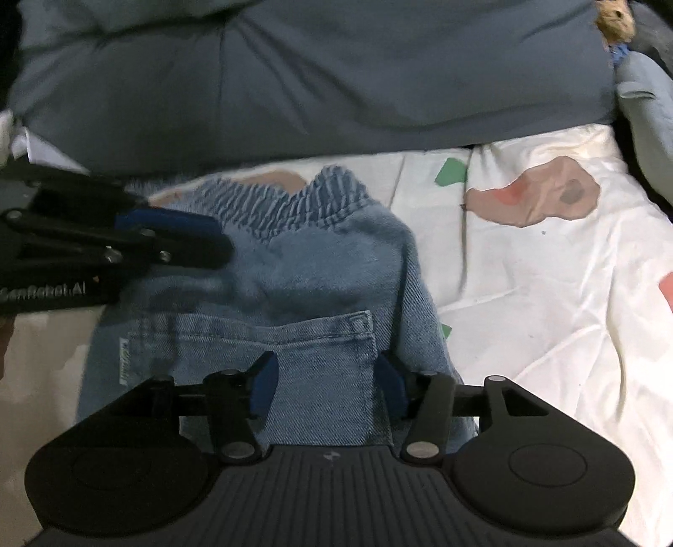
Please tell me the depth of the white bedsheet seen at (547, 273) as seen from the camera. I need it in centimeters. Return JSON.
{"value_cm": 19.5}
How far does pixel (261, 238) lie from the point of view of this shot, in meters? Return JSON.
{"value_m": 0.164}
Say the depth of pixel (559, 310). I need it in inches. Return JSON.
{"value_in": 7.0}
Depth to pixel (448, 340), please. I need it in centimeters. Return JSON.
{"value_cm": 17.7}
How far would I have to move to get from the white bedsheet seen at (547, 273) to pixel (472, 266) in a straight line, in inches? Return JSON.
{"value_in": 2.4}
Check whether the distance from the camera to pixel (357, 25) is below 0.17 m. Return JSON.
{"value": false}
